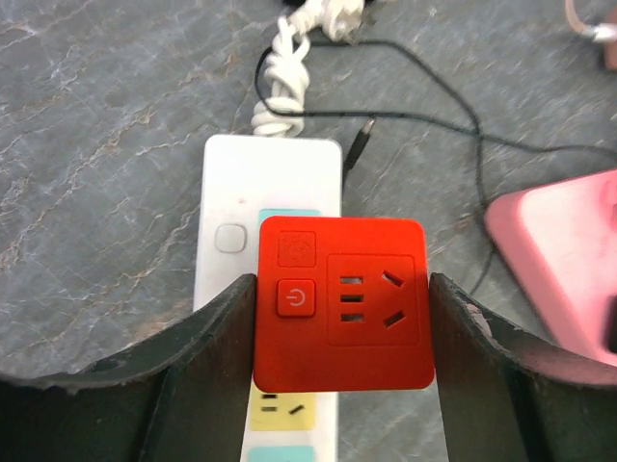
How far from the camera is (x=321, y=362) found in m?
0.130

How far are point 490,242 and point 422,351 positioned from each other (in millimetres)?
164

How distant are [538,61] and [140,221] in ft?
0.976

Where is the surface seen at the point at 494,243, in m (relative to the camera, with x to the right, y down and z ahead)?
(0.124, 0.008, 0.267)

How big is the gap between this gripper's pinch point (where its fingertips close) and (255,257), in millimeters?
94

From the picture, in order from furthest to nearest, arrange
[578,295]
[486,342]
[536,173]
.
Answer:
1. [536,173]
2. [578,295]
3. [486,342]

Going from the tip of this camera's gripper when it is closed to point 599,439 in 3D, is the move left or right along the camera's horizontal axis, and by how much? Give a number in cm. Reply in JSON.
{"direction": "right", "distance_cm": 2.4}

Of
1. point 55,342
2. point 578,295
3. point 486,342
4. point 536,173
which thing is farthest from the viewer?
point 536,173

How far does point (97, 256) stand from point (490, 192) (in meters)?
0.252

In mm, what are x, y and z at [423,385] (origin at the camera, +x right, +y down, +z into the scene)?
(37, 49, 128)

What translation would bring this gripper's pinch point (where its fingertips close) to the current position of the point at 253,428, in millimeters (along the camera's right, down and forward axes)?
(-41, 83, 69)

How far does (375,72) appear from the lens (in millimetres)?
285

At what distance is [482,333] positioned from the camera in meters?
0.089

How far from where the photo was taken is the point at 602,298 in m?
0.223

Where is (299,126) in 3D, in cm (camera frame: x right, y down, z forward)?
(-0.5, -6.4, 25.7)

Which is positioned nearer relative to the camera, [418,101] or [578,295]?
[578,295]

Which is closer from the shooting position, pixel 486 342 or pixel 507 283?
pixel 486 342

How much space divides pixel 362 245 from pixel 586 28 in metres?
0.266

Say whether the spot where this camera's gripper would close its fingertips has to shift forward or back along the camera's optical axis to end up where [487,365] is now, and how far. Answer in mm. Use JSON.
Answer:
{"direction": "back", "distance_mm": 65}

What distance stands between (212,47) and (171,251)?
13.9 centimetres

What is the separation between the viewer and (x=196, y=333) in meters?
0.095

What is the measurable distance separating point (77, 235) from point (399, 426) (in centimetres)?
22.6

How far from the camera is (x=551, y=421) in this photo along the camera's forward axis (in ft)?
0.186

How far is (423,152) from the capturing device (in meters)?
0.276

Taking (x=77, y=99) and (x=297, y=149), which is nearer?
(x=297, y=149)

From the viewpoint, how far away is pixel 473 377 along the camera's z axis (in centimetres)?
9.3

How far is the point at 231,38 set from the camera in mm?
288
